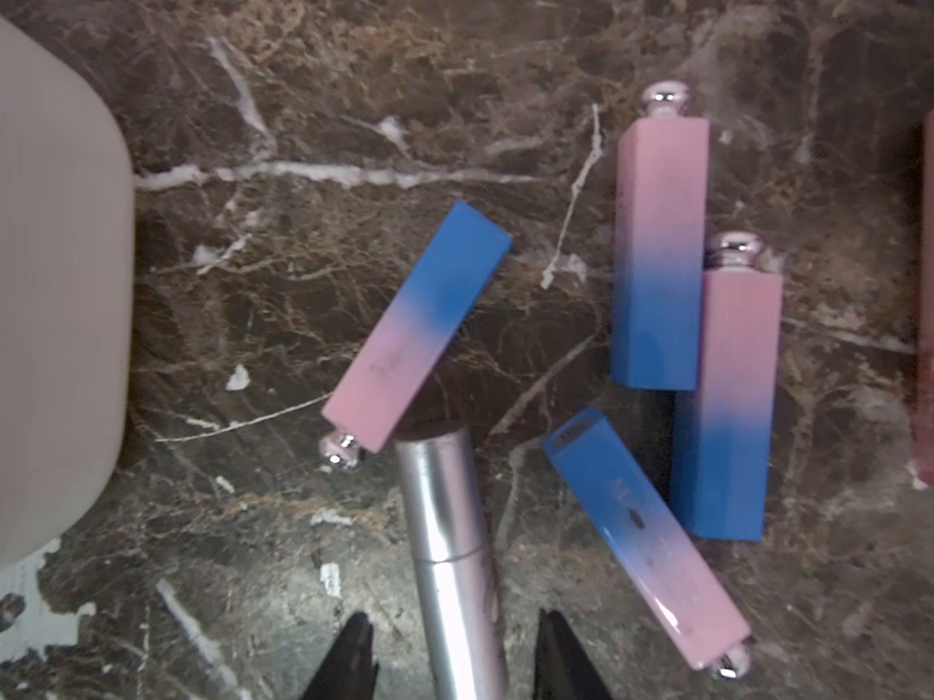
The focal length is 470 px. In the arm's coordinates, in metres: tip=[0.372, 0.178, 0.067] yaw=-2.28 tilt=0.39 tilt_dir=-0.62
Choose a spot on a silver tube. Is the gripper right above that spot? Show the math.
Silver tube: pixel (440, 496)
Spot straight below the gripper: (459, 512)
Offset right in the picture ≈ -0.005 m
Offset up in the picture ≈ 0.005 m
Picture right, in the arm's axes = (cos(yaw), sin(yaw)) = (cos(-2.28), sin(-2.28)) = (-0.651, -0.759)
Picture up, in the arm's axes = (-sin(yaw), cos(yaw)) = (0.759, -0.651)
Move = offset right × picture right + offset up × picture up = -0.005 × (-0.651, -0.759) + 0.005 × (0.759, -0.651) = (0.007, 0.001) m
Goal = tip + move = (0.372, 0.178) + (0.007, 0.001) = (0.379, 0.179) m
Length of the move = √(0.007² + 0.001²) = 0.007 m
Lined up (within 0.02 m)? 0.007 < 0.02, so yes
